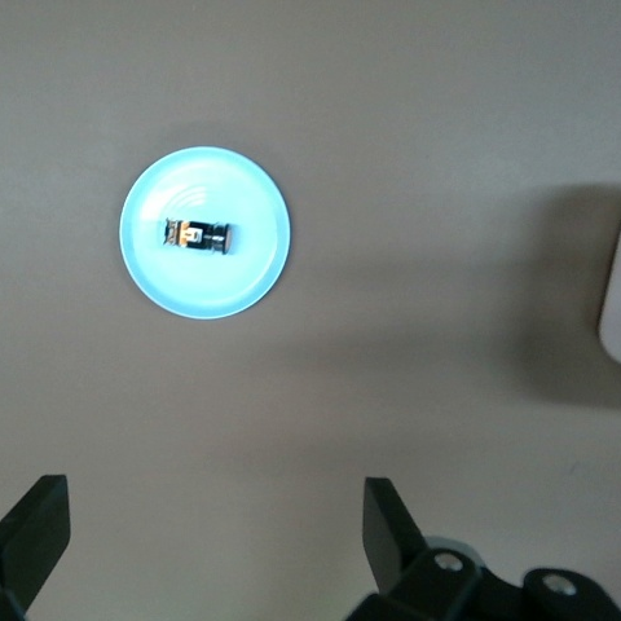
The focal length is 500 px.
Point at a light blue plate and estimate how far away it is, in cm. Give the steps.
Pixel: (201, 184)
Endpoints: (205, 148), (205, 318)
Size in pixels = 318 - 148 = 170 px
Actual size ≈ 18.7 cm
Distance = focal length · actual size / size in pixels = 500 · 18.7 / 170 = 55.0 cm
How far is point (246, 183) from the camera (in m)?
0.548
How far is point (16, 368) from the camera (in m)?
0.597
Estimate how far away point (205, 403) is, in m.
0.603
